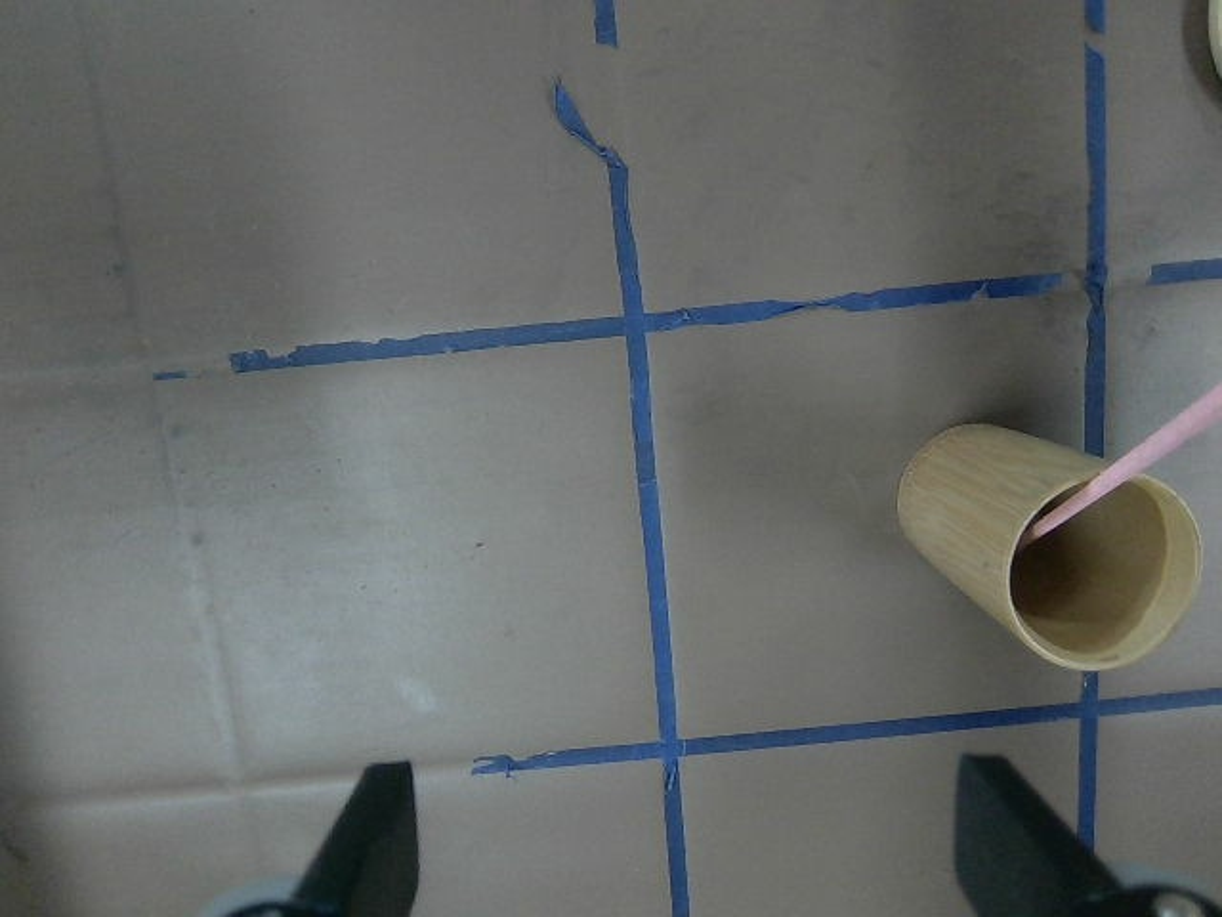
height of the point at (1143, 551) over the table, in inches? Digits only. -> 4.0
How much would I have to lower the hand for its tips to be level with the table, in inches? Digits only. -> 12.2
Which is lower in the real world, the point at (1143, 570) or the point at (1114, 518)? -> point at (1114, 518)
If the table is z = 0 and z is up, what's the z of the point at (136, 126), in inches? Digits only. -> 0.0
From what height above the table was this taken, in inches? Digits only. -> 17.9
